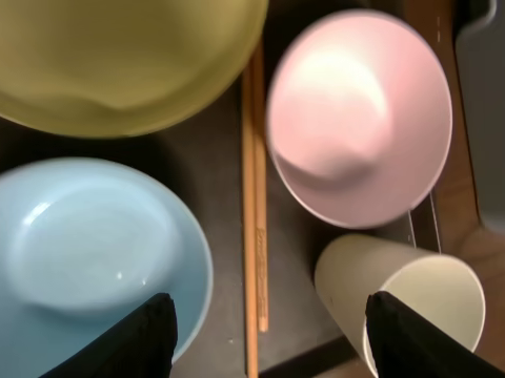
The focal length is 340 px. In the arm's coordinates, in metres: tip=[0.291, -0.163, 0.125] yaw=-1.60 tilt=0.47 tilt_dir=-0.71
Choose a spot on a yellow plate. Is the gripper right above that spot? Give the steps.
Yellow plate: pixel (94, 68)
Going straight down, the gripper lands at: (204, 222)
Gap right in the picture ≈ -0.062 m
Gap up in the picture ≈ 0.091 m
Picture right, in the arm's axes = (cos(yaw), sin(yaw)) = (cos(-1.60), sin(-1.60)) = (-0.029, -1.000)
Picture up, in the arm's axes = (-sin(yaw), cos(yaw)) = (1.000, -0.029)
Move = gap right · picture right + gap up · picture up = -0.062 · (-0.029, -1.000) + 0.091 · (1.000, -0.029) = (0.093, 0.059) m
Target = tip + move = (0.291, -0.163) + (0.093, 0.059) = (0.384, -0.104) m
Length of the move = √(0.093² + 0.059²) = 0.110 m
Lined up (within 0.02 m)? 0.110 ≥ 0.02, so no
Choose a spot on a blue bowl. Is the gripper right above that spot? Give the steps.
Blue bowl: pixel (73, 237)
Going straight down, the gripper lands at: (204, 222)
Gap right in the picture ≈ -0.076 m
Gap up in the picture ≈ -0.005 m
Picture right, in the arm's axes = (cos(yaw), sin(yaw)) = (cos(-1.60), sin(-1.60)) = (-0.029, -1.000)
Picture up, in the arm's axes = (-sin(yaw), cos(yaw)) = (1.000, -0.029)
Move = gap right · picture right + gap up · picture up = -0.076 · (-0.029, -1.000) + (-0.005) · (1.000, -0.029) = (-0.003, 0.076) m
Target = tip + move = (0.291, -0.163) + (-0.003, 0.076) = (0.288, -0.087) m
Length of the move = √((-0.003)² + 0.076²) = 0.076 m
Lined up (within 0.02 m)? 0.076 ≥ 0.02, so no
